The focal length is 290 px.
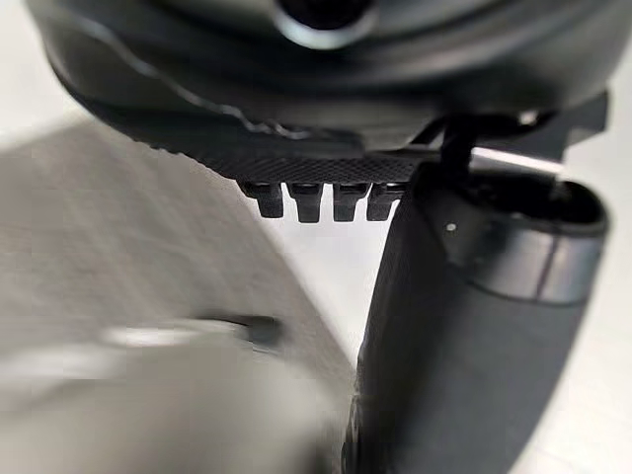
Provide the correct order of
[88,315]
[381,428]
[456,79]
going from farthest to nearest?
[88,315]
[381,428]
[456,79]

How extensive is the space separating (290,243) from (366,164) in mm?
536

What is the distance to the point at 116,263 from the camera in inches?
21.61

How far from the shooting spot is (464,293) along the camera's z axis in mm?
49

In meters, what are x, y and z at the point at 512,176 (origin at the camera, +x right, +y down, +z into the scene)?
(0.031, -0.013, 0.051)

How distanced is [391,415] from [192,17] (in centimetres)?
8.1

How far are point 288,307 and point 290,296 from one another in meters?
0.024

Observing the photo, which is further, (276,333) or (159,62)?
(276,333)

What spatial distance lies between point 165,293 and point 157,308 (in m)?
0.030

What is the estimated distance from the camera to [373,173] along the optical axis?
7.6cm

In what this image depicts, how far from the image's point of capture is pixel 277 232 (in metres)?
0.620

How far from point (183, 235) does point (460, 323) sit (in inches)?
24.95

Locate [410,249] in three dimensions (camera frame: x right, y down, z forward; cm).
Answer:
(1.6, -0.1, 5.9)

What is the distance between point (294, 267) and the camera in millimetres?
651

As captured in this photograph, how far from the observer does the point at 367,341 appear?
0.075m

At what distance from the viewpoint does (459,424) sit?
5.7 cm

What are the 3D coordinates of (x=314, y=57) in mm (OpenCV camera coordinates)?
(-2, -29, 43)

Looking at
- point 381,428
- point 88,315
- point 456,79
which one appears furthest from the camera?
point 88,315

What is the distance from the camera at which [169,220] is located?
59.8 centimetres

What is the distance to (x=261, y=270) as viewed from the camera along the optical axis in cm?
63.7

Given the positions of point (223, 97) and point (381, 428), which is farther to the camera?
point (381, 428)

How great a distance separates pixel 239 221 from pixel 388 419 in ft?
2.018
